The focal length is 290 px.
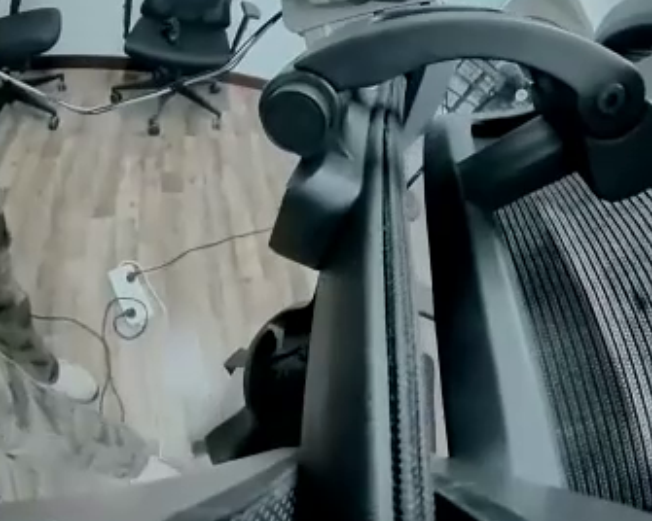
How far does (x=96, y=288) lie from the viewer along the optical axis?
0.925 metres

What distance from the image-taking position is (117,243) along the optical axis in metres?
1.051

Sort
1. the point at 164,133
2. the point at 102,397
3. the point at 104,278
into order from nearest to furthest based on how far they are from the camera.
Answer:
the point at 102,397, the point at 104,278, the point at 164,133

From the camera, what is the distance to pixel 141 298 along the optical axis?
3.168ft

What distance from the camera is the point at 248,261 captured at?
1260 millimetres

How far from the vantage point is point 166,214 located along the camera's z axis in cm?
121.0

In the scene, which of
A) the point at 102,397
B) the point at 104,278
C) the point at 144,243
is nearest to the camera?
the point at 102,397

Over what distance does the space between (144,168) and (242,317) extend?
2.889 ft

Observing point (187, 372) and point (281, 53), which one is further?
point (281, 53)

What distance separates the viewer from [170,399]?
2.767 feet

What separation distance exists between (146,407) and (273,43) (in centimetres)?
222.3

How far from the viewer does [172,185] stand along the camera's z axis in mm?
1307

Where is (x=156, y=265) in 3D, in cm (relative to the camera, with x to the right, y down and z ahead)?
(-65.9, 0.7, 107.4)

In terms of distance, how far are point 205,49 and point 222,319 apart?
4.293ft

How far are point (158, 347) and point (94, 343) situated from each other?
0.222m

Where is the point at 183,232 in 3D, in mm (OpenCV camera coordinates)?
(-603, -128, 1204)

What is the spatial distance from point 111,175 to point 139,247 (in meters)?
0.433

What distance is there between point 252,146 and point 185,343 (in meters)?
1.190

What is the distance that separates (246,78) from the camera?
6.460 feet

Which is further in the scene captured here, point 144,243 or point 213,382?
point 144,243

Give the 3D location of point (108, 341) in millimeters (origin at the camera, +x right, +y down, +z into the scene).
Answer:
(-742, 252, 855)

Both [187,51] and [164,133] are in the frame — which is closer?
[187,51]

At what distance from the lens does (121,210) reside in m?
1.130
